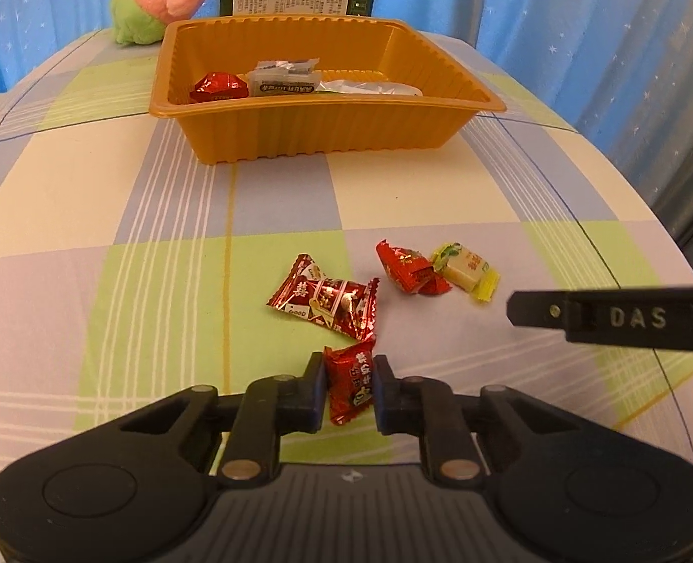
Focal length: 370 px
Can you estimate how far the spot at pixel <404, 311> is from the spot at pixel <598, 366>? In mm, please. about 136 millimetres
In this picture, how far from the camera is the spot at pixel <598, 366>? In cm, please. about 20 centimetres
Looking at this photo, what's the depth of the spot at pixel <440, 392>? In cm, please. about 10 centimetres
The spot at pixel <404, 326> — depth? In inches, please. about 8 inches
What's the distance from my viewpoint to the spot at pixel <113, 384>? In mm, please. about 149 millimetres
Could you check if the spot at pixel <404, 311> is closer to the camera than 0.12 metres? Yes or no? no
